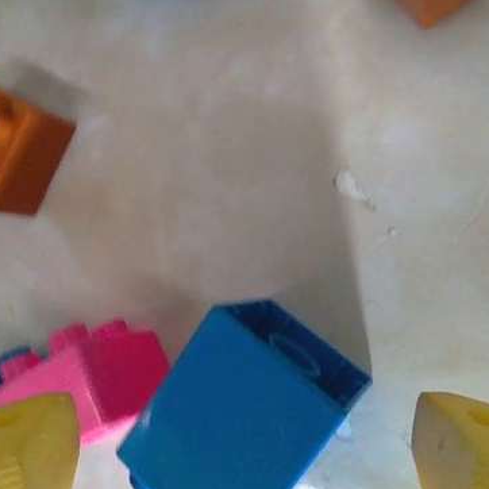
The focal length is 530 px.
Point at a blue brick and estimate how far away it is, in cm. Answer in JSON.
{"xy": [260, 392], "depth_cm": 9.6}
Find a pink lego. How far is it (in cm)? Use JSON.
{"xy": [112, 368], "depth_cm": 12.0}
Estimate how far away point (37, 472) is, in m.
0.076
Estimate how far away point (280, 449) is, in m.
0.094
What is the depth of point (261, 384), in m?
0.097
